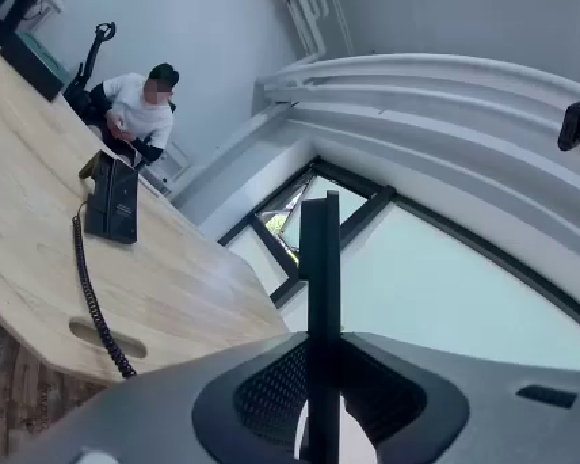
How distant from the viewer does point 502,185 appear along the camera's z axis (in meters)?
0.715

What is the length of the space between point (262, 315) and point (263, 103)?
2.638 metres

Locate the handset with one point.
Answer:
[99,212]

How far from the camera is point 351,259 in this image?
1.267 metres

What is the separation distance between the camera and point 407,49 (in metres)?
1.527

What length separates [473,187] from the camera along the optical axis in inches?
30.32

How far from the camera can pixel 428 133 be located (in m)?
0.995

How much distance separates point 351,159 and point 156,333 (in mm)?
1578

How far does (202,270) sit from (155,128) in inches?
48.37

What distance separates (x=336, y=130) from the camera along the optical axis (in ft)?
5.386

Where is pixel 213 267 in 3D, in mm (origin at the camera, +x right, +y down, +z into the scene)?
(-282, 130, 743)

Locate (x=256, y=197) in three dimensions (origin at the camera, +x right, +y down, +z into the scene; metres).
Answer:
(-0.309, -0.317, 1.895)

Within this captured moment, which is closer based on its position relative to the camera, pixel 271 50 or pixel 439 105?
pixel 439 105

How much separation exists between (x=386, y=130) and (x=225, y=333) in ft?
5.017

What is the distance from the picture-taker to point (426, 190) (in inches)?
40.71

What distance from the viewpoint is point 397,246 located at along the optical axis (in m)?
1.154

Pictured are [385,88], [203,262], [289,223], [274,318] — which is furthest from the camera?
[289,223]

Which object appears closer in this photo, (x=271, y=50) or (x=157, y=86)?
(x=157, y=86)
